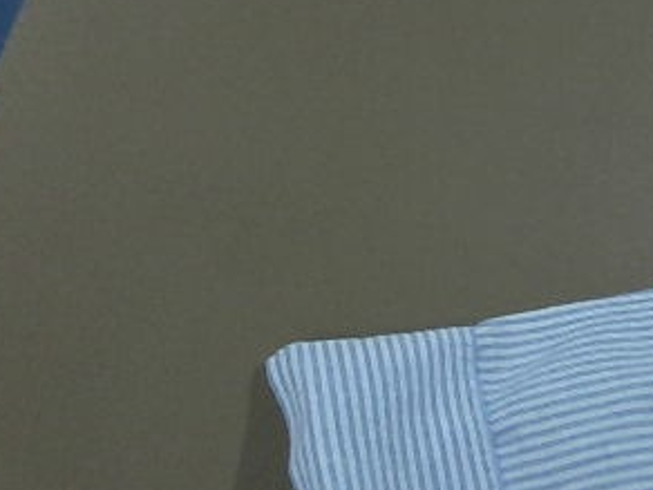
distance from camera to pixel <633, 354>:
21.1 cm
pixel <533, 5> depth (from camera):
24.4 cm
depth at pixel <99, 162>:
22.4 cm
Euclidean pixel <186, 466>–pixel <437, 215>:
7.3 cm
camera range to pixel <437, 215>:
22.5 cm
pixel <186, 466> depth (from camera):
20.5 cm
